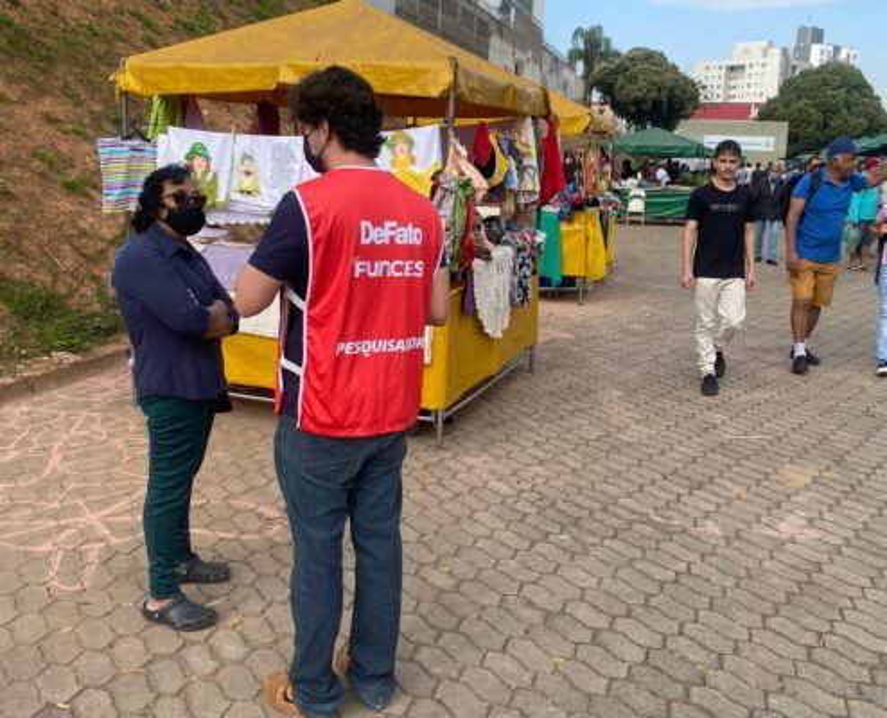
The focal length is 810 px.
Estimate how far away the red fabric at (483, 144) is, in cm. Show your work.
Edge pixels: (479, 123), (484, 166)
True span ≈ 32.4 cm
Span in pixels = √((484 - 479)² + (166 - 123)²) = 43 px
Depth = focal length · true span / span in pixels = 810 · 32.4 / 43 = 610.3 cm
